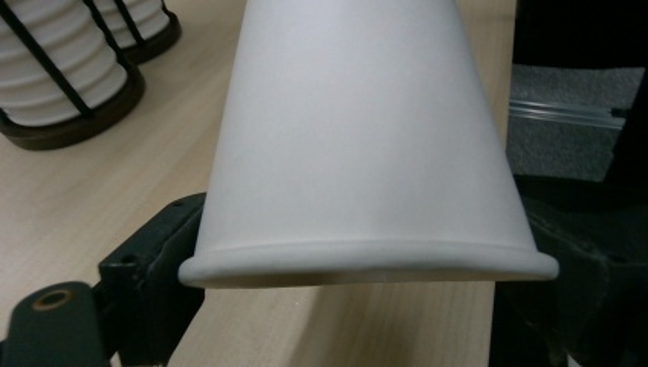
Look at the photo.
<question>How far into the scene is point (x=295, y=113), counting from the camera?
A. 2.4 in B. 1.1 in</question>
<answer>A</answer>
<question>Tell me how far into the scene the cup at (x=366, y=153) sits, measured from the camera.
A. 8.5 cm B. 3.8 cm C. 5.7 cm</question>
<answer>C</answer>
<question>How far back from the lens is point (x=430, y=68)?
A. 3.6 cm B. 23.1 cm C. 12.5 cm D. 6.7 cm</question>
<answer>D</answer>
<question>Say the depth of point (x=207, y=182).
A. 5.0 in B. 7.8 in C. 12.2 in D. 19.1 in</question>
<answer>B</answer>
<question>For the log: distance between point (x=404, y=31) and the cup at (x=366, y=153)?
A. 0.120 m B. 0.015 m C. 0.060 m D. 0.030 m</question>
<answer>D</answer>
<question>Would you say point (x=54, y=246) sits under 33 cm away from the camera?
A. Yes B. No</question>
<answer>A</answer>
